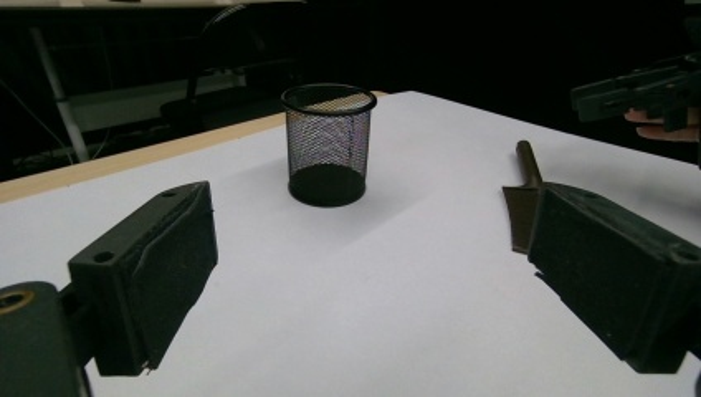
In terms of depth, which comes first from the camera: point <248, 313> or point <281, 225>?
Point <248, 313>.
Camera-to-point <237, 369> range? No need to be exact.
8in.
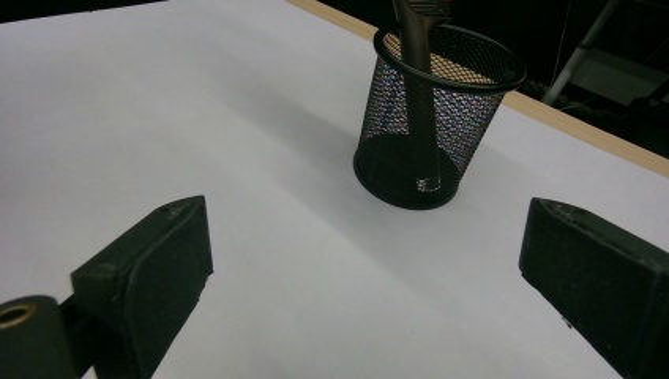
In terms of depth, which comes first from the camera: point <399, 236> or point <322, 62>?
Point <399, 236>.
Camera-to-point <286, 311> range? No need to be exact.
7in.
